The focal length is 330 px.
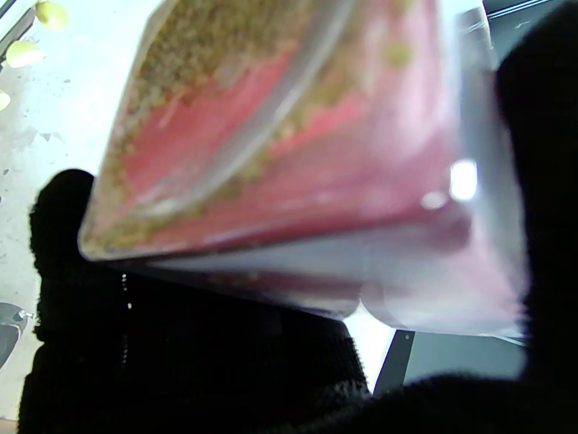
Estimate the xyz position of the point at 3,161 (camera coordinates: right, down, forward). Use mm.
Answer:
(-390, -77, 409)

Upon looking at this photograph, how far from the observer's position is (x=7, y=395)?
42.6 centimetres

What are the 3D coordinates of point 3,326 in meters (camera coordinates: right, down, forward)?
(-0.396, 0.153, 0.415)

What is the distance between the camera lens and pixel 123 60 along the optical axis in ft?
1.66

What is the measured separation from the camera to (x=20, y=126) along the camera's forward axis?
0.42m

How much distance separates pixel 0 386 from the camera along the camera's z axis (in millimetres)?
420

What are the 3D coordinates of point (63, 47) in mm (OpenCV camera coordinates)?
(-338, -256, 457)

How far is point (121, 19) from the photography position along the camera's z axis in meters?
0.51

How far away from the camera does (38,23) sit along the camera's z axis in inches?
17.28

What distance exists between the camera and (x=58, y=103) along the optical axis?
44.8cm

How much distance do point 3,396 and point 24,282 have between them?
16.7cm

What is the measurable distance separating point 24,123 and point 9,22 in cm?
14.4

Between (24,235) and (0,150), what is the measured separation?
0.396 feet

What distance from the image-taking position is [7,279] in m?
0.41

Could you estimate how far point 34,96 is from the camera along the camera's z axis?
43.2 centimetres
